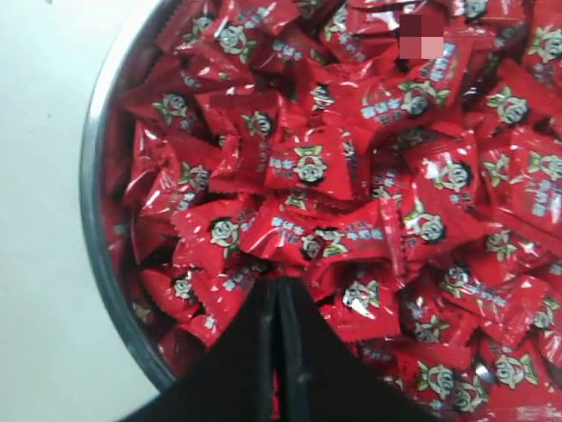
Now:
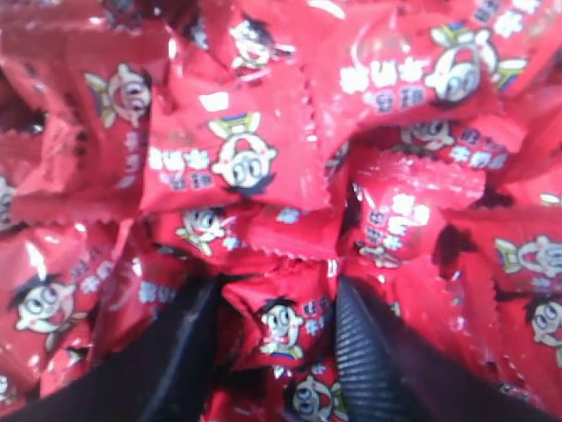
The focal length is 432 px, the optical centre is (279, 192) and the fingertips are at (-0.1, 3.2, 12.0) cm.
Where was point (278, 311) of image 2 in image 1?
[328, 232]
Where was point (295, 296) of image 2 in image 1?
[338, 225]
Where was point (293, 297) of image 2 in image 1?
[337, 226]
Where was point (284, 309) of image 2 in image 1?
[331, 232]
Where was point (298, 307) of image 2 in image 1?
[340, 229]
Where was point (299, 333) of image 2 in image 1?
[341, 239]
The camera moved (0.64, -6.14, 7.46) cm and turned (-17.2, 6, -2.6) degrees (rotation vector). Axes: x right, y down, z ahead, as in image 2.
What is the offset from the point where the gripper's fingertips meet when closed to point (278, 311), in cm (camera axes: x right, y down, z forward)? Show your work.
Match in image 1: (328, 232)
Lens distortion: small
Corrected for the turn = (328, 232) rotated by (17.2, -6, 2.6) degrees = (284, 102)
Shift in y = 102 - 311 = -209 px
Pixels from centre = 102 - 192 = -90 px
Depth = (focal length * move down - pixels from centre * move ahead) / shift = (432 * (-6.14) - (-90) * 7.46) / (-209) = (-2652.48 - (-671.4)) / (-209) = -1981.08 / (-209) = 9.5 cm
Right of the camera = (x - centre x) * depth / focal length = (278 - 279) * 9.5 / 432 = 0.0 cm
Down from the camera = (y - centre y) * depth / focal length = (311 - 192) * 9.5 / 432 = 2.6 cm
From the fingertips = (right, down, depth) - fingertips = (0.0, 2.6, 9.5) - (-0.1, 3.2, 12.0) = (0.1, -0.6, -2.5) cm
Between the fingers? maybe
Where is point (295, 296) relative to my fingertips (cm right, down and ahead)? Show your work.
Match in image 1: (338, 225)
Lens distortion: small
Corrected for the turn = (338, 225) rotated by (17.2, -6, 2.6) degrees = (294, 95)
Shift in y = 95 - 296 = -201 px
Pixels from centre = 95 - 192 = -97 px
Depth = (focal length * move down - pixels from centre * move ahead) / shift = (432 * (-6.14) - (-97) * 7.46) / (-201) = (-2652.48 - (-723.62)) / (-201) = -1928.86 / (-201) = 9.6 cm
Right of the camera = (x - centre x) * depth / focal length = (295 - 279) * 9.6 / 432 = 0.4 cm
Down from the camera = (y - centre y) * depth / focal length = (296 - 192) * 9.6 / 432 = 2.3 cm
From the fingertips = (right, down, depth) - fingertips = (0.4, 2.3, 9.6) - (-0.1, 3.2, 12.0) = (0.5, -0.9, -2.4) cm
Between the fingers? maybe
